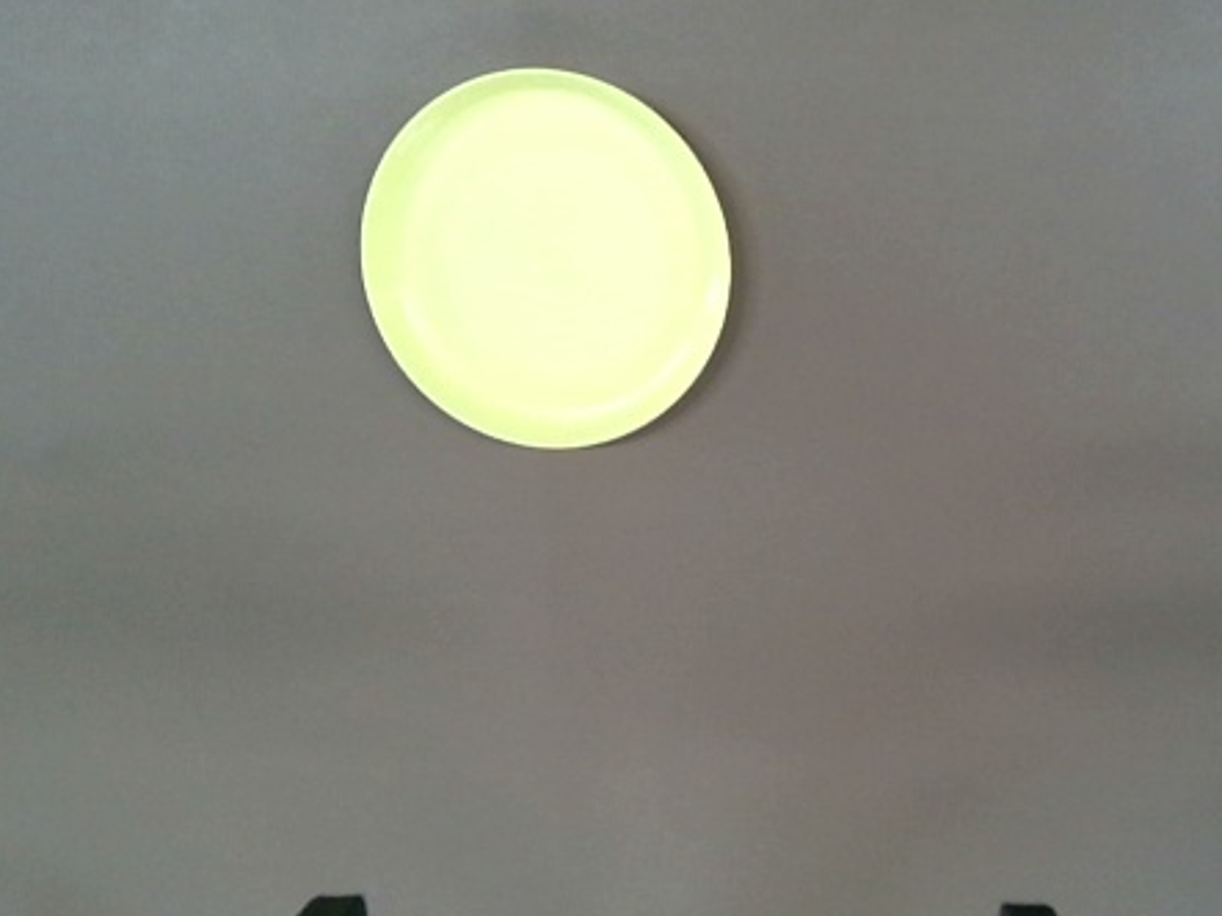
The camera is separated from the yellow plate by 21.6 inches.
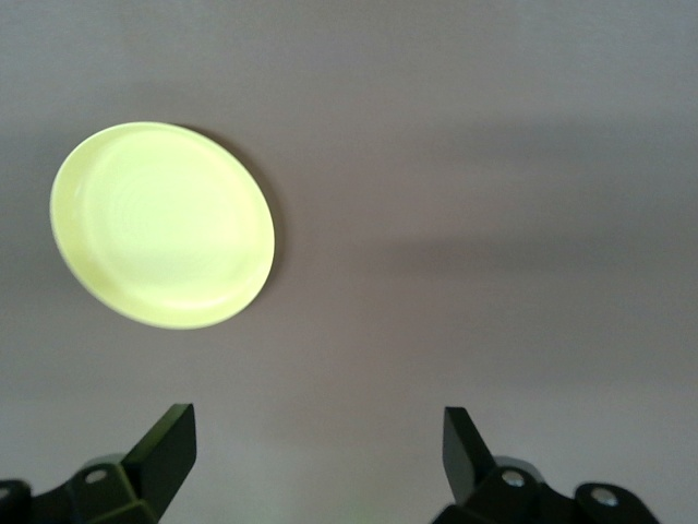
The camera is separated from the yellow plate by 14.6 inches.
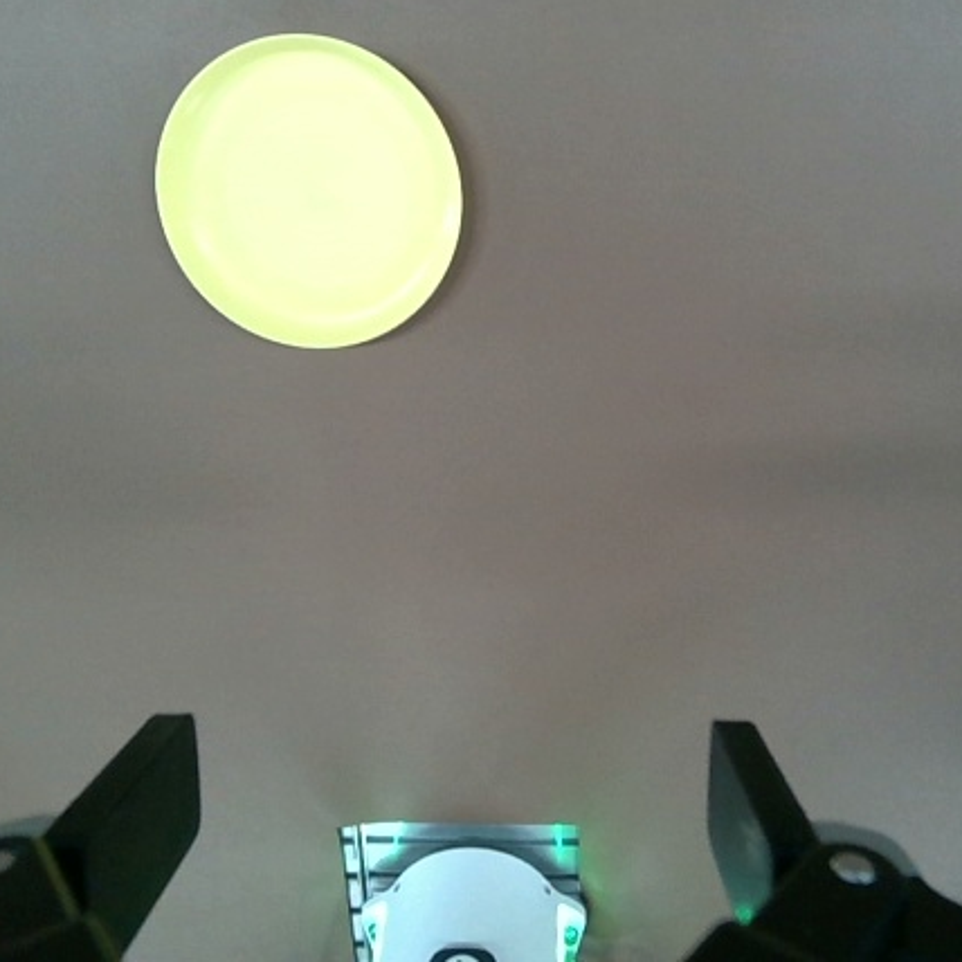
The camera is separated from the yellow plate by 21.1 inches.
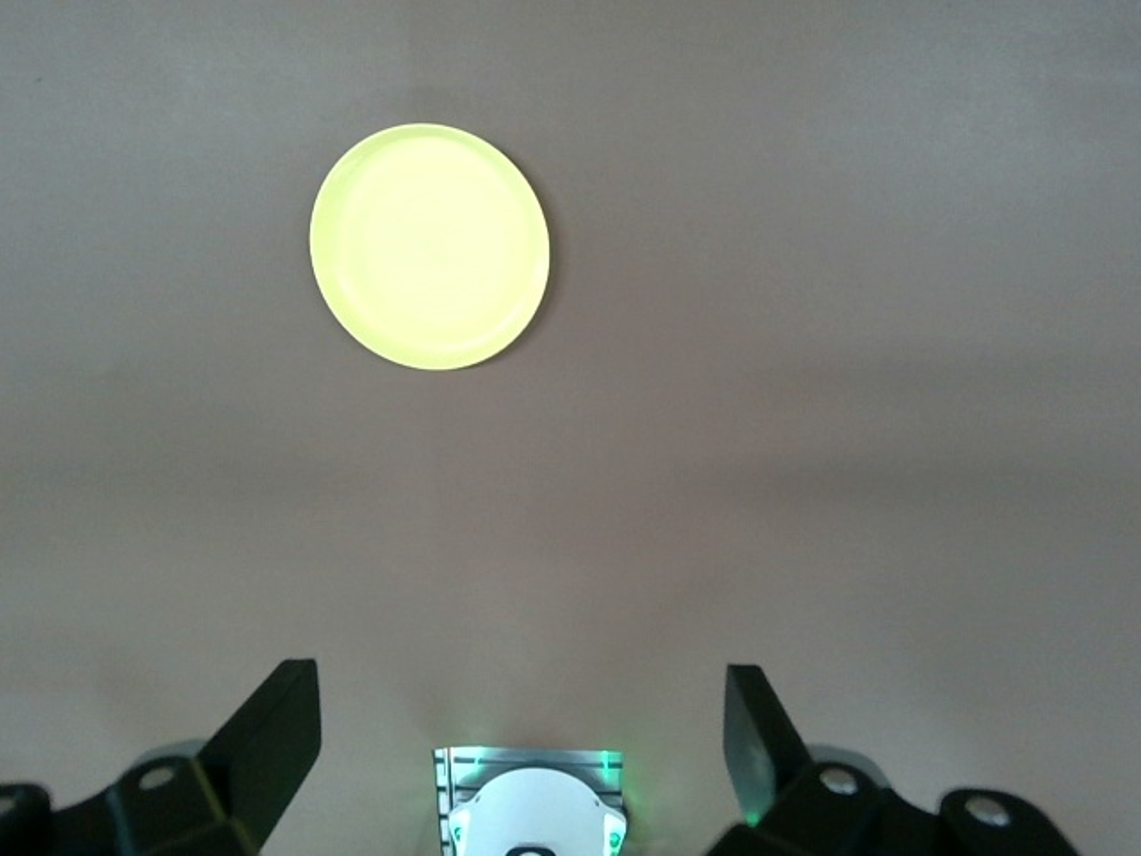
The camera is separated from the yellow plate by 21.5 inches.
